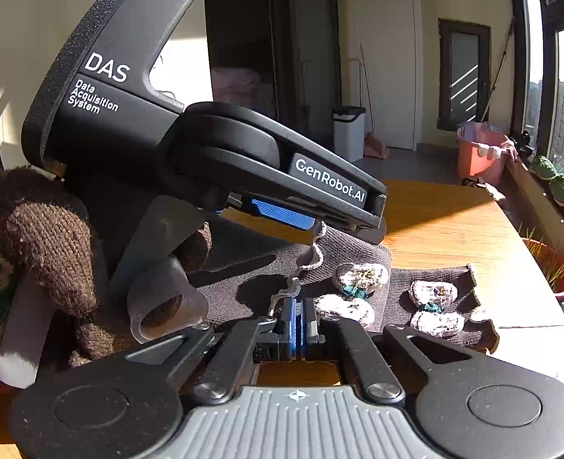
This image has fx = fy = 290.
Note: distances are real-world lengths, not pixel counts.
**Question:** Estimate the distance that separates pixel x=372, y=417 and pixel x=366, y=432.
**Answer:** I'd say 5 mm.

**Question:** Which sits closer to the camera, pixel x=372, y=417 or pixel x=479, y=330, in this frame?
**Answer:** Pixel x=372, y=417 is closer.

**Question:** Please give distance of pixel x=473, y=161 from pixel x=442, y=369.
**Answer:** Roughly 1965 mm.

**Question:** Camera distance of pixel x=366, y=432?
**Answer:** It's 43 mm away.

